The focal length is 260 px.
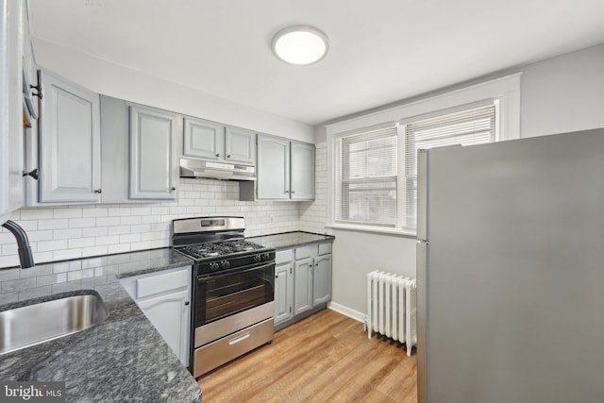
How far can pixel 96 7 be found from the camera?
4.78ft

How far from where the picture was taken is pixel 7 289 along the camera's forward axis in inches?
56.3

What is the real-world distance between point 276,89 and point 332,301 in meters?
2.68

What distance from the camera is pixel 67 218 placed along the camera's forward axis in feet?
6.52

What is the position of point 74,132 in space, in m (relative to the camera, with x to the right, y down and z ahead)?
(-1.53, -0.46, 1.71)

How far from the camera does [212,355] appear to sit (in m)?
2.14

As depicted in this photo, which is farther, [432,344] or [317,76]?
[317,76]

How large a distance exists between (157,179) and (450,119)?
9.15 ft

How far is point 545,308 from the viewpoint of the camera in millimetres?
1121

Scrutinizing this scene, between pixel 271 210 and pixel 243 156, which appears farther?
pixel 271 210

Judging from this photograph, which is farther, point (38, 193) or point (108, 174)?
point (108, 174)

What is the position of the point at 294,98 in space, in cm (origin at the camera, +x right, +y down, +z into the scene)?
(-8, -110, 273)

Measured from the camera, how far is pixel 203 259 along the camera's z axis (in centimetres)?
207

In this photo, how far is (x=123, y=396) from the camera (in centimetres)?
68

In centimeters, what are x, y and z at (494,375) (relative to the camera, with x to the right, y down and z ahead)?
(94, 85, 125)

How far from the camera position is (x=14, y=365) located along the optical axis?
0.81 metres

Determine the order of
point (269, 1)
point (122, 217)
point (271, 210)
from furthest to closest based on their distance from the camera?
point (271, 210)
point (122, 217)
point (269, 1)

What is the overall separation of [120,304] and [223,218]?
1.66 meters

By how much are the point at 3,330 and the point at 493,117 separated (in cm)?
353

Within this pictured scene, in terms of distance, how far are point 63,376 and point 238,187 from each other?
2452 millimetres

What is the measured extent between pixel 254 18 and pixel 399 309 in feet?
8.76

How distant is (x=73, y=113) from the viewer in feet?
5.59

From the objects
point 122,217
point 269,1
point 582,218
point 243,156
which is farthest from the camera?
point 243,156
